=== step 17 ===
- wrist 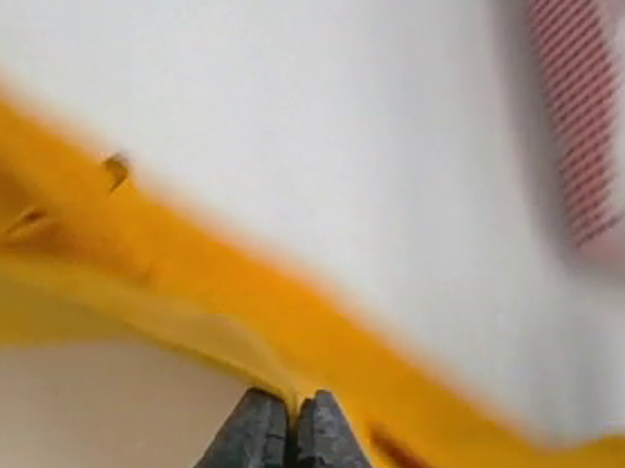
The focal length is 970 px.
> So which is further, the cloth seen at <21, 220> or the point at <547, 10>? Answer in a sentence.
The point at <547, 10> is deeper.
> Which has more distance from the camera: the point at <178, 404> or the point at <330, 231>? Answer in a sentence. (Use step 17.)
The point at <330, 231> is more distant.
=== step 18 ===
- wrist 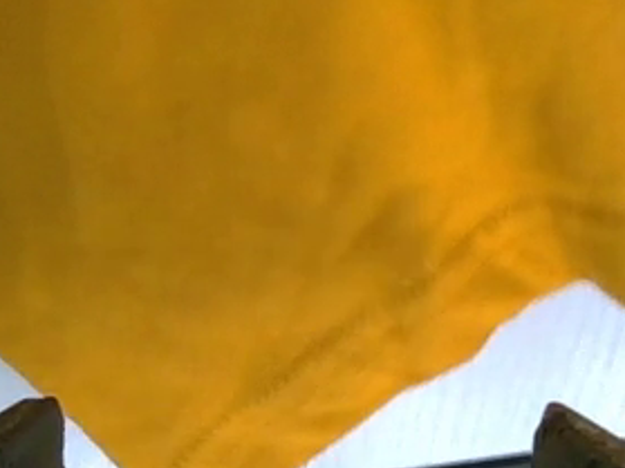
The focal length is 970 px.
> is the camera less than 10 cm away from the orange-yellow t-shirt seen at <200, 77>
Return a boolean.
false
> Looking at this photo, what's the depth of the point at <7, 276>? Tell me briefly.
Roughly 15.9 cm.
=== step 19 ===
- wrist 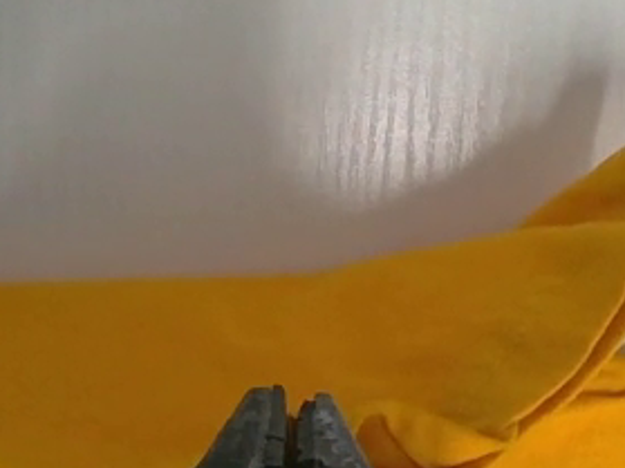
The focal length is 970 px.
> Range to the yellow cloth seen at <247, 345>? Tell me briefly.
24.3 cm from the camera.
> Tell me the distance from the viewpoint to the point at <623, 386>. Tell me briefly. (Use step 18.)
22.1 cm from the camera.
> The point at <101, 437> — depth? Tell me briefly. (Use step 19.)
Close to 23.3 cm.
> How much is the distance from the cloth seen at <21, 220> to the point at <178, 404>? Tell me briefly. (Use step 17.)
About 12.2 cm.
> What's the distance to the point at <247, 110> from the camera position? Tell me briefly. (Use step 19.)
Close to 23.6 cm.
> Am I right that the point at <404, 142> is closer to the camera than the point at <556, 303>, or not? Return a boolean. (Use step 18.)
true
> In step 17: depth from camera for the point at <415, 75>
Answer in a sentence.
It's roughly 72.0 cm from the lens.
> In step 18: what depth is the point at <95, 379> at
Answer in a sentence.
Its depth is about 17.4 cm.
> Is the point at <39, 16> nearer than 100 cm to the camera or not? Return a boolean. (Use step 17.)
true
